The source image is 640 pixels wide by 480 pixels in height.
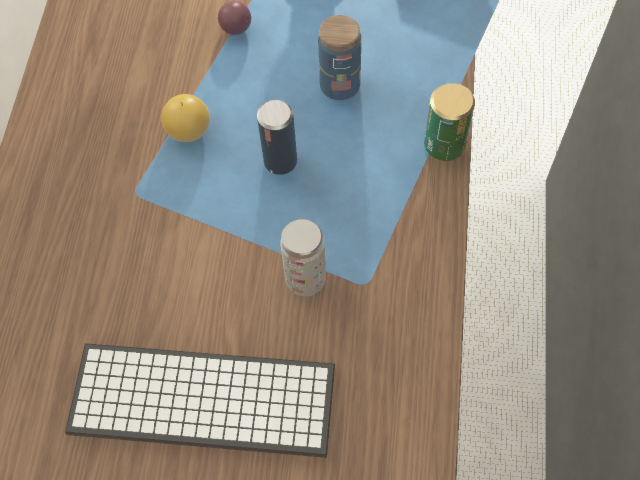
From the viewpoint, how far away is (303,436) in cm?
121.0

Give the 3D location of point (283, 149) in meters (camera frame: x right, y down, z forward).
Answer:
(-0.055, -0.135, 1.347)

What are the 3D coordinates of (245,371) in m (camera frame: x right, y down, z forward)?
(-0.104, 0.183, 1.256)

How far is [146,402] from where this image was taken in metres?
1.236

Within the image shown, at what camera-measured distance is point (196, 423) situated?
1.225 meters

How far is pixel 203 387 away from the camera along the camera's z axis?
124.7cm

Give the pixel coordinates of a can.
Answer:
(277, 136)

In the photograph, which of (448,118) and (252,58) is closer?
(448,118)

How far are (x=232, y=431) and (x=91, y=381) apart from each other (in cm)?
21.2

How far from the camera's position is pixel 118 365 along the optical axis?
1.261m

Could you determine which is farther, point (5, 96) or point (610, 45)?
point (610, 45)

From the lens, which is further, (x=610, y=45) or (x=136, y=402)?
(x=610, y=45)

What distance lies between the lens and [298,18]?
5.103 feet

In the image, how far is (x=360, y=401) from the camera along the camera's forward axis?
1247mm

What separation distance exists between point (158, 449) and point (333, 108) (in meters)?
0.607

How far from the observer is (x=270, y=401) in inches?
48.66

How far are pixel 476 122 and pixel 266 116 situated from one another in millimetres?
1170

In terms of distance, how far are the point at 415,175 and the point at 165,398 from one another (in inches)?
20.14

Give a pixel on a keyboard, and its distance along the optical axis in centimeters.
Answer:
[203,400], 123.6 centimeters
